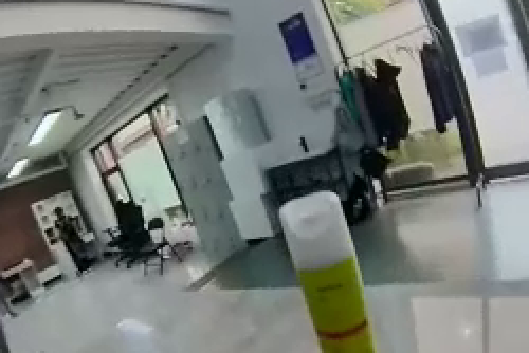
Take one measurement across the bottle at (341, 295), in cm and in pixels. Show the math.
Actual size ≈ 5.2 cm
Endpoints: (306, 306), (363, 289)
Apparent size = sqrt((363 - 306)^2 + (306 - 289)^2) = 59 px
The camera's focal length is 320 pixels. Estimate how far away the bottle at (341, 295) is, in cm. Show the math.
Distance from the camera = focal length * actual size / apparent size = 320 * 5.2 / 59 = 28.2 cm
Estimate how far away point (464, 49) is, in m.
2.261
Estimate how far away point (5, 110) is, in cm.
322.9
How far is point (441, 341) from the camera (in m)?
0.353
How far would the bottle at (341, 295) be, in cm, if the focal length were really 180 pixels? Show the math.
Distance from the camera = focal length * actual size / apparent size = 180 * 5.2 / 59 = 15.9 cm
